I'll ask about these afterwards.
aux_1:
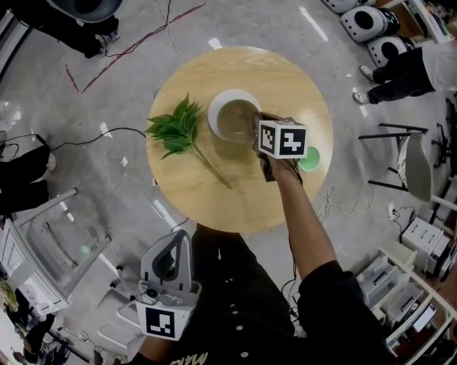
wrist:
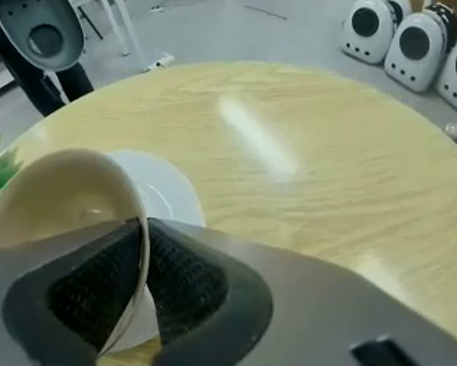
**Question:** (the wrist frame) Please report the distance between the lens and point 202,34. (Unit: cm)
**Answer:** 169.9

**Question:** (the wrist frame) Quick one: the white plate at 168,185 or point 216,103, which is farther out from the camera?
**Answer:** point 216,103

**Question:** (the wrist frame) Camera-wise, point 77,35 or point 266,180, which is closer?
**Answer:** point 266,180

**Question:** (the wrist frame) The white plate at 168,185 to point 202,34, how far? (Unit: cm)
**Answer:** 204.0

